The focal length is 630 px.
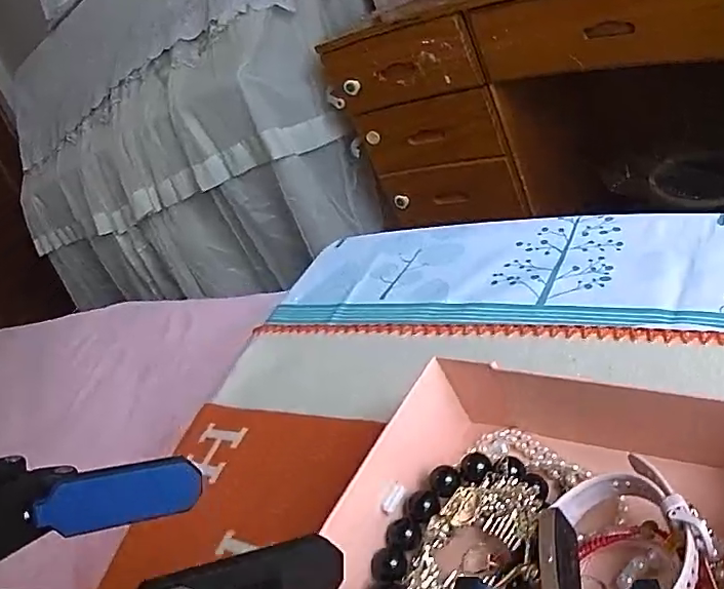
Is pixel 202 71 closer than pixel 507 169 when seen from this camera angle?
No

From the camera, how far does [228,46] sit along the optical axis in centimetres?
134.9

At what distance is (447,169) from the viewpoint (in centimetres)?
131.5

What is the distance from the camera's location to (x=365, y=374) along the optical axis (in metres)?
0.398

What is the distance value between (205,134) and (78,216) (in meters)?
0.788

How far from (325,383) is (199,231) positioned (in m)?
1.365

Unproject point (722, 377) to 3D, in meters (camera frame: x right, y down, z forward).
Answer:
(0.171, 0.035, 0.264)

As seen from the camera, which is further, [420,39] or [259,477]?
[420,39]

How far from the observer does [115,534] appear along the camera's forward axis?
0.649 meters

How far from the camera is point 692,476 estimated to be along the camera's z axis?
0.750ft

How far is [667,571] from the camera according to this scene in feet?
0.651

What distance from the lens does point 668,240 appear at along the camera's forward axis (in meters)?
0.369

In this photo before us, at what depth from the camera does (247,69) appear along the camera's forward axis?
1.322 m

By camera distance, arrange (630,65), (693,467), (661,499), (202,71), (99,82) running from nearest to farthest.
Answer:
(661,499), (693,467), (630,65), (202,71), (99,82)

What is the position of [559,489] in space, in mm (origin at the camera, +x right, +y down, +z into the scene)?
(85, 85, 255)

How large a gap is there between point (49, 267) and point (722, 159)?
245.9cm

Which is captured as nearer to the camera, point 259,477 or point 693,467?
point 693,467

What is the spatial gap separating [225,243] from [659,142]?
3.672 ft

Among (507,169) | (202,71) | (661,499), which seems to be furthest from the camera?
(202,71)

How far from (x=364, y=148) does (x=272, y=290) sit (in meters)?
0.506

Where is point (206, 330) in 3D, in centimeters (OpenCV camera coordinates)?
(-22.0, 4.2, 86.9)

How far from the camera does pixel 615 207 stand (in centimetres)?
130.2

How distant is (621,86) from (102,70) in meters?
1.439
